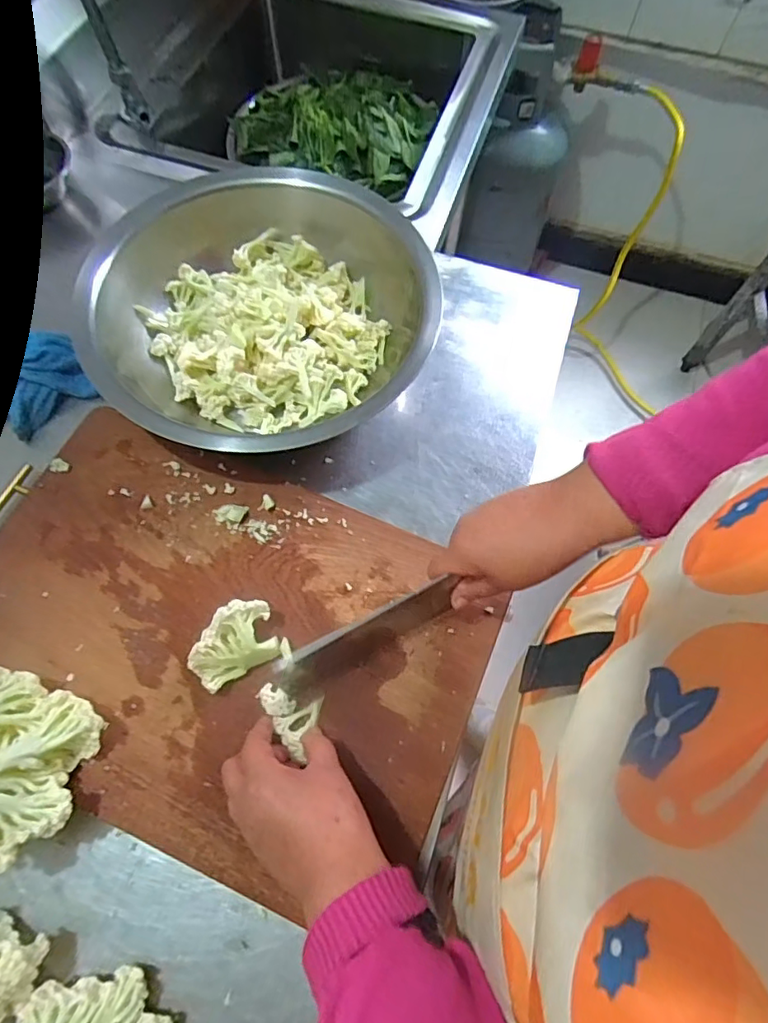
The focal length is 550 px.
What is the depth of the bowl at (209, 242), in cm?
61.1
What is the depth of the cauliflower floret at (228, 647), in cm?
47.4
